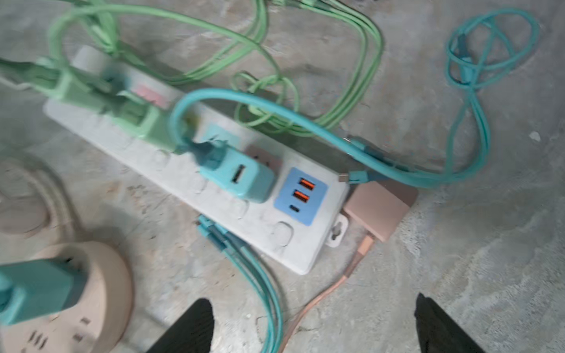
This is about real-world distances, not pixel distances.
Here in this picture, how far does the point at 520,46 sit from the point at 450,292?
0.692ft

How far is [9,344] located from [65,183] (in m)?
0.133

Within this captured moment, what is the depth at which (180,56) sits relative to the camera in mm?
296

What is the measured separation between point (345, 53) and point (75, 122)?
0.267 m

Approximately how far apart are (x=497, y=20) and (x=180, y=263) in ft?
1.182

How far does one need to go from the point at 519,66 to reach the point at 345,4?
16.9cm

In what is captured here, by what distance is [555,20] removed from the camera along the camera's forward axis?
20.5cm

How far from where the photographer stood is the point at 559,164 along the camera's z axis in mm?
191

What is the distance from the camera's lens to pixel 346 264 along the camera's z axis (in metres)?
0.223

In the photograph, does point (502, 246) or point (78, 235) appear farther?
point (78, 235)

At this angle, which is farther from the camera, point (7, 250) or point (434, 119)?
point (7, 250)

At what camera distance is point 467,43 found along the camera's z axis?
8.73 inches

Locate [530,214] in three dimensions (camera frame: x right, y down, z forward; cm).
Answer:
(19.7, 2.8, 19.2)

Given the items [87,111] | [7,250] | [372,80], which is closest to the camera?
[372,80]

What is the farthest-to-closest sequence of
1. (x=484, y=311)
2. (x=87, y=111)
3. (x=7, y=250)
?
(x=7, y=250), (x=87, y=111), (x=484, y=311)

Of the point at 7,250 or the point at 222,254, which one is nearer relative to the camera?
the point at 222,254

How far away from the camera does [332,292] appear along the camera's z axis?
8.77 inches

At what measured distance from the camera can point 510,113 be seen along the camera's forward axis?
8.06 inches

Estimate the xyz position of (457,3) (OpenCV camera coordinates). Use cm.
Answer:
(16.8, -15.5, 22.9)

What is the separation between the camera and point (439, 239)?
206mm

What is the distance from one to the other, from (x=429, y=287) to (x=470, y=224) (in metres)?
0.058

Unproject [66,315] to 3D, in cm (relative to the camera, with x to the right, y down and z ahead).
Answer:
(-17.6, 10.6, 24.9)

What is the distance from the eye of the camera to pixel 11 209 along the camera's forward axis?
11.03 inches
